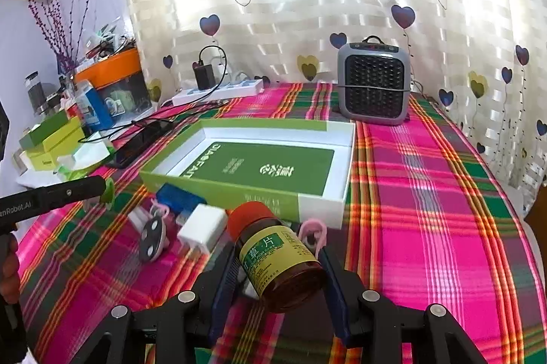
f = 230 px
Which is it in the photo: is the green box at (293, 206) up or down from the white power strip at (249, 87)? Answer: down
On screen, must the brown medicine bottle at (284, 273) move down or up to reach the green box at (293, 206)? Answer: up
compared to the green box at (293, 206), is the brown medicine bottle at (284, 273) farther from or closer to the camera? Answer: closer
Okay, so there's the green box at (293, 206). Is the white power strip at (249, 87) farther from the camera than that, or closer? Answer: farther
